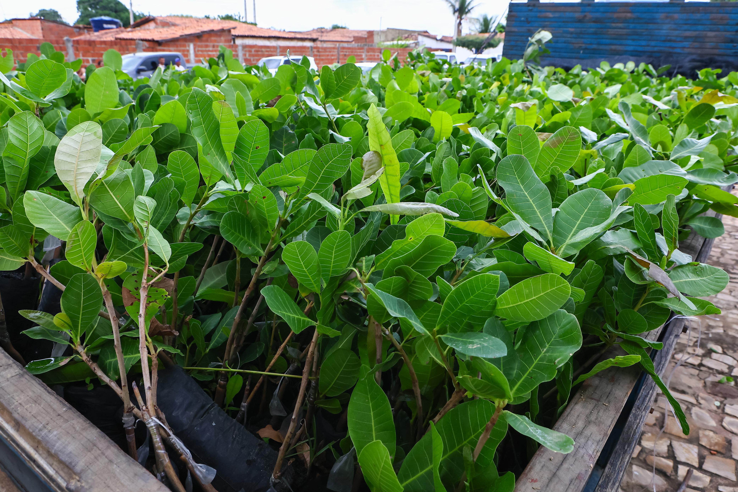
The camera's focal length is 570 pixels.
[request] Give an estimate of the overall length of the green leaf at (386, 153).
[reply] Approximately 0.135 m
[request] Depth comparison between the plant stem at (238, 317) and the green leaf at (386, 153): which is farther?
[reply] The plant stem
